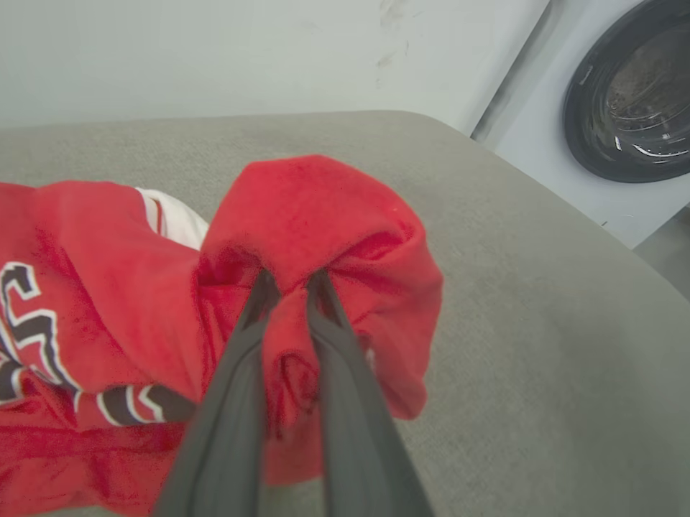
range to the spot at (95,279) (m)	0.132
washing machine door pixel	(664,87)
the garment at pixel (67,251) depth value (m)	0.142
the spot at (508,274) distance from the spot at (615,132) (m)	0.912
